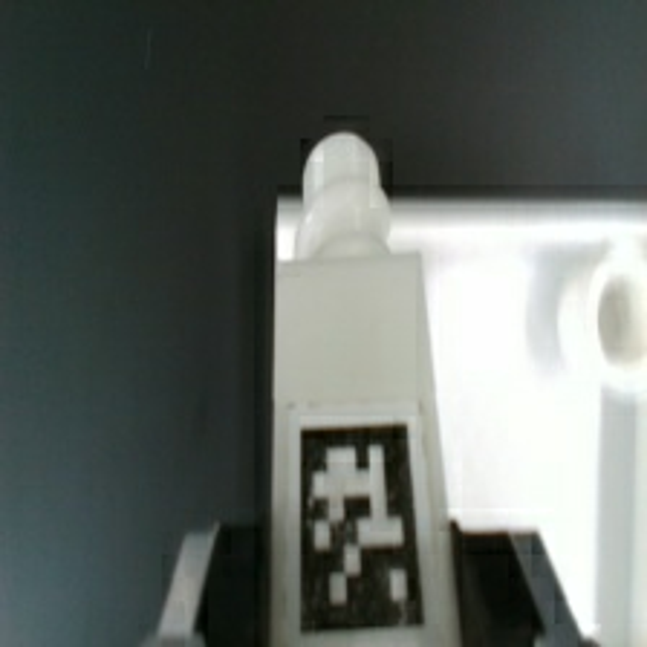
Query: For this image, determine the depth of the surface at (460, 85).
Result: About 209 mm from the camera.
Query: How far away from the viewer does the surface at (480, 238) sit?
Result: I'd estimate 207 mm.
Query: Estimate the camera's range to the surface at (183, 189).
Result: That's 211 mm.
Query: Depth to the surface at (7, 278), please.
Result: 212 mm or so.
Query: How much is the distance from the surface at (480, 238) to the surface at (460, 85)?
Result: Somewhere around 41 mm.
